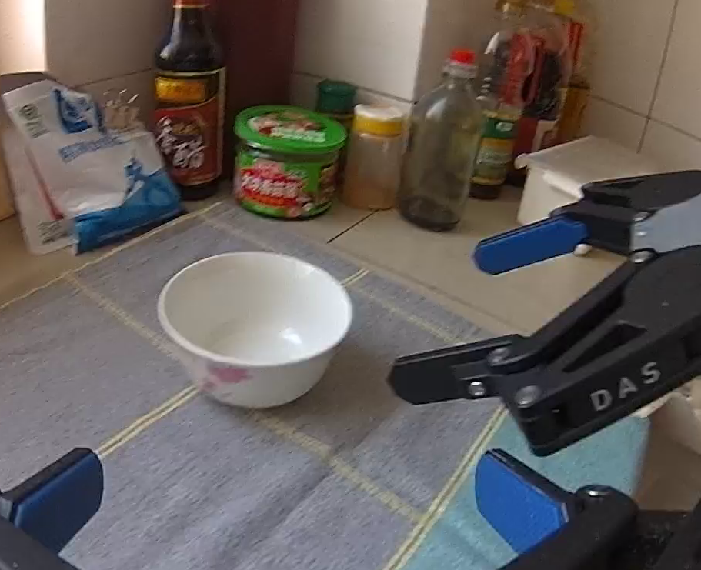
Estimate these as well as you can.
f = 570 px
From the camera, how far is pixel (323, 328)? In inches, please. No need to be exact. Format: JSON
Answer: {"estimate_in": 14}
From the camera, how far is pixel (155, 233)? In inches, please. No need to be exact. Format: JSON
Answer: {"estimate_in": 19}
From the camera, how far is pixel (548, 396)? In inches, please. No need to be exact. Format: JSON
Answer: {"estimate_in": 6}
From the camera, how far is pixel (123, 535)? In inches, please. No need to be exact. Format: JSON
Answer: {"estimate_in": 9}
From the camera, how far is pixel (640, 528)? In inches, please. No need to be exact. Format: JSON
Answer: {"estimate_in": 3}
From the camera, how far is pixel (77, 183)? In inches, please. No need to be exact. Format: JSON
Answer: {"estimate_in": 17}
